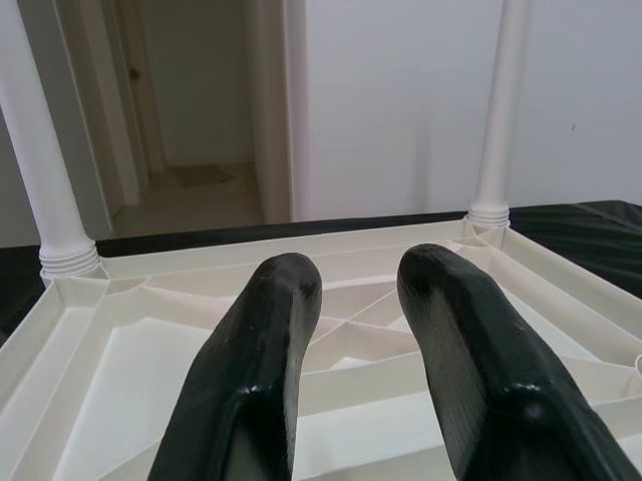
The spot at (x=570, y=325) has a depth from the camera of 33 centimetres.
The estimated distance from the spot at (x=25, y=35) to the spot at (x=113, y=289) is 21 centimetres.
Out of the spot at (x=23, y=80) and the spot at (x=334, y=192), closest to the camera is the spot at (x=23, y=80).
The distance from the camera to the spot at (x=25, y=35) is 32 centimetres.
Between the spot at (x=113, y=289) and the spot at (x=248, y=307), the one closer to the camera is the spot at (x=248, y=307).
